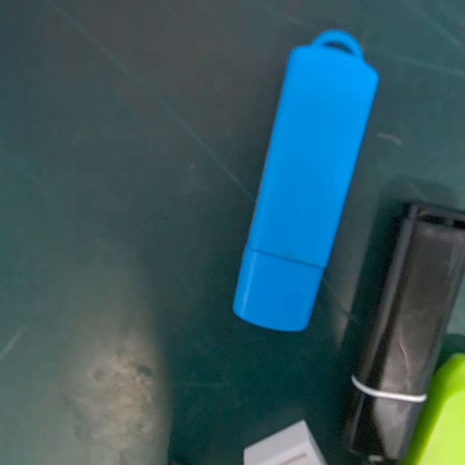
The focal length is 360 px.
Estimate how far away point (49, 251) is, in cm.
7.8
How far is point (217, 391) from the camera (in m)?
0.09
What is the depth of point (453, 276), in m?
0.08
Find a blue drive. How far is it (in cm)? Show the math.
Pixel: (331, 80)
Edges: (264, 170), (347, 189)
Span in the image = sqrt((347 - 264)^2 + (189 - 170)^2) = 85 px
True span ≈ 1.7 cm
Depth = focal length * true span / span in the image = 360 * 1.7 / 85 = 7.2 cm
